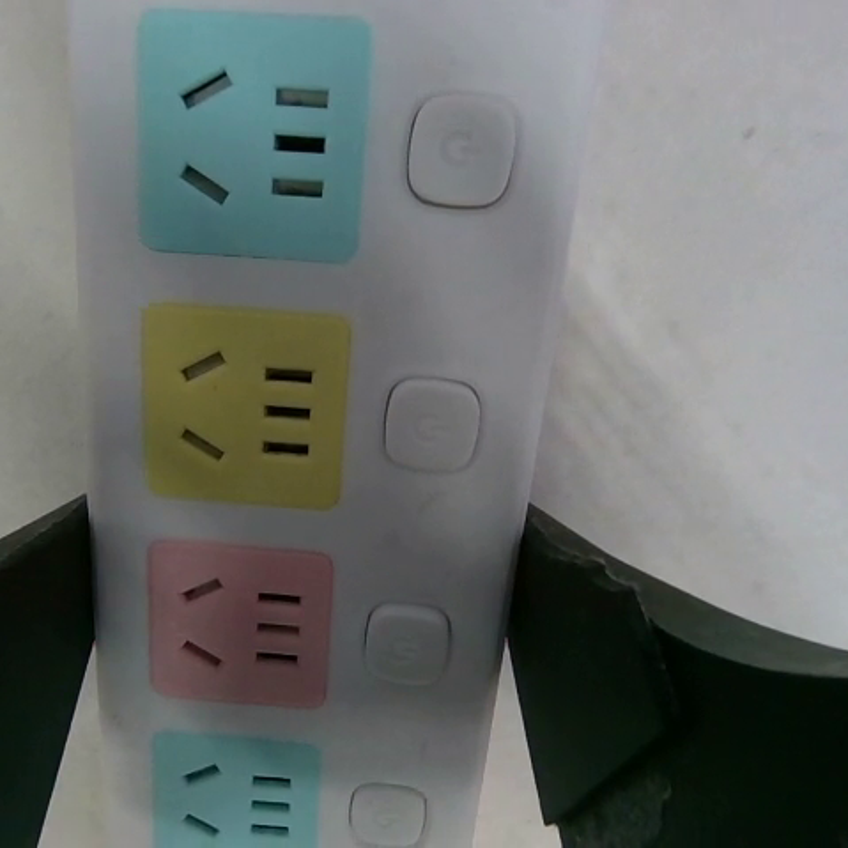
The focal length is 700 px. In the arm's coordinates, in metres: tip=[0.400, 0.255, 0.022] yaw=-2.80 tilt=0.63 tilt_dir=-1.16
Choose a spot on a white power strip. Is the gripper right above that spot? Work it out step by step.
White power strip: pixel (326, 185)
Spot straight below the gripper: (304, 510)
Offset right in the picture ≈ 0.007 m
Offset up in the picture ≈ 0.063 m
Picture right, in the arm's axes = (cos(yaw), sin(yaw)) = (cos(-2.80), sin(-2.80)) = (-0.942, -0.335)
Picture up, in the arm's axes = (-sin(yaw), cos(yaw)) = (0.335, -0.942)
Move = offset right × picture right + offset up × picture up = 0.007 × (-0.942, -0.335) + 0.063 × (0.335, -0.942) = (0.015, -0.062) m
Goal = tip + move = (0.400, 0.255) + (0.015, -0.062) = (0.415, 0.193) m
Distance to move = √(0.015² + (-0.062)²) = 0.064 m
Lined up (within 0.02 m)? 0.064 ≥ 0.02, so no
